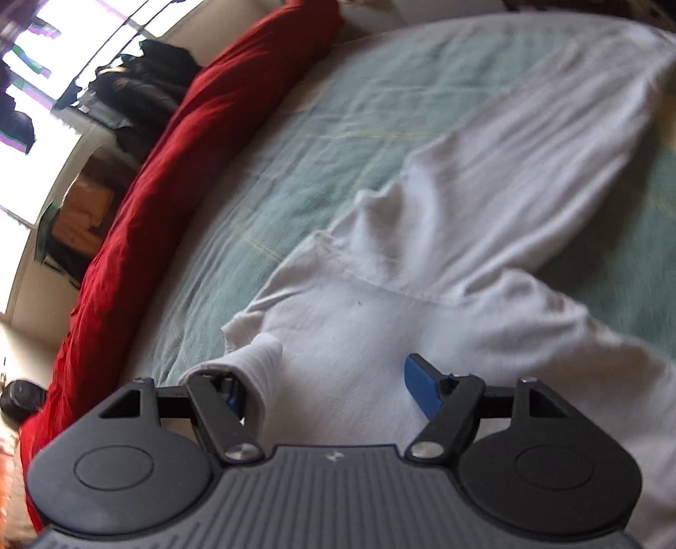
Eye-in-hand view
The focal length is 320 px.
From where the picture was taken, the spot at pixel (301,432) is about 7 inches away.
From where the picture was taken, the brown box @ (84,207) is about 51 inches away.
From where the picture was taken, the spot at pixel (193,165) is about 19 inches away.
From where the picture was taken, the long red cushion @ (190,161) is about 19 inches away.
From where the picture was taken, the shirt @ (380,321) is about 7 inches away.
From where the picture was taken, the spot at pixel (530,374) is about 4 inches away.
